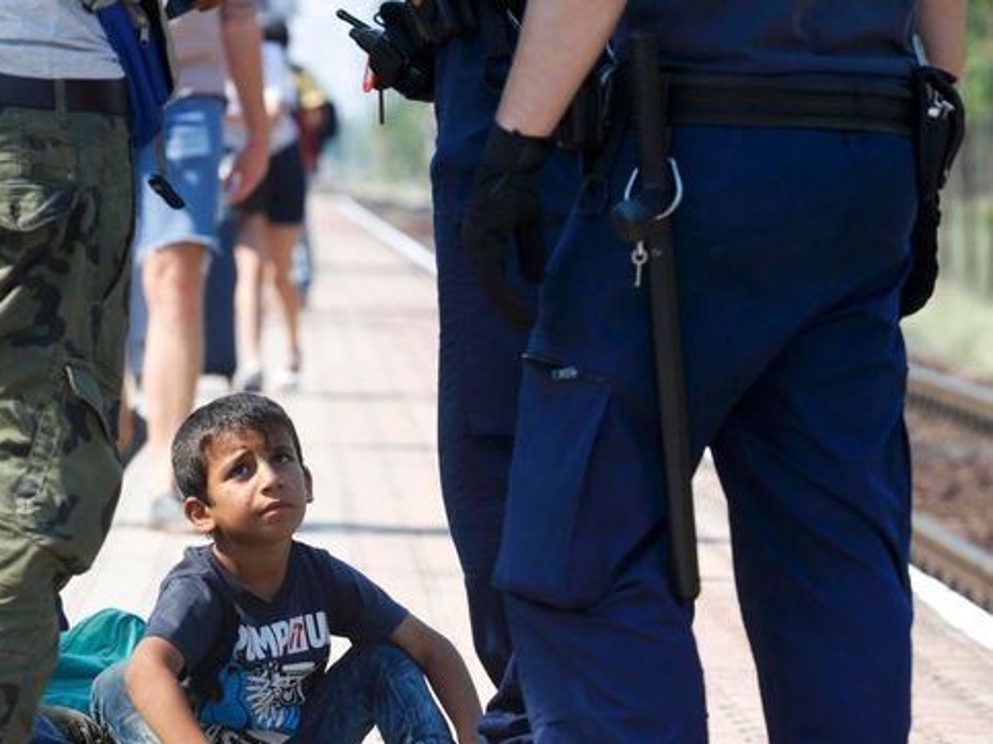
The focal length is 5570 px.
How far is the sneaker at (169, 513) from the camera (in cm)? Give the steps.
Edge pixels: (173, 491), (173, 530)
True size across the view ~ 12.9 cm
Size in the image = 530 - 491 = 39 px
Distance from the camera = focal length * true size / size in the image = 5570 * 12.9 / 39 = 1842.4 cm
